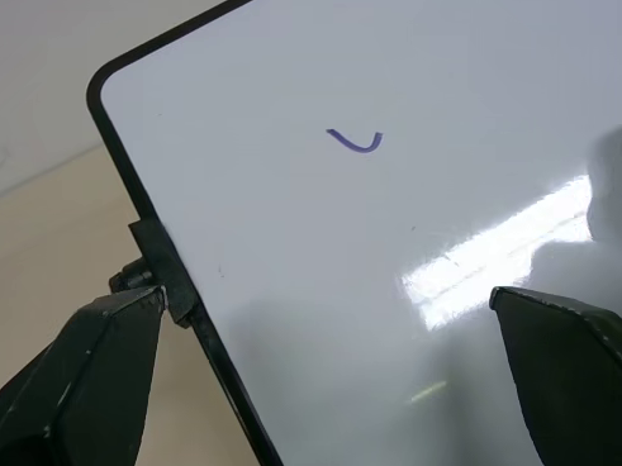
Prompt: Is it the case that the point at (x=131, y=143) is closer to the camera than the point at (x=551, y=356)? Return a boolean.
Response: false

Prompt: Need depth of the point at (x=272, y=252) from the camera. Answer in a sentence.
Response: Its depth is about 5.6 inches.

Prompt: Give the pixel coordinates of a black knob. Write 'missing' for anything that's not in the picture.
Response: (x=146, y=272)

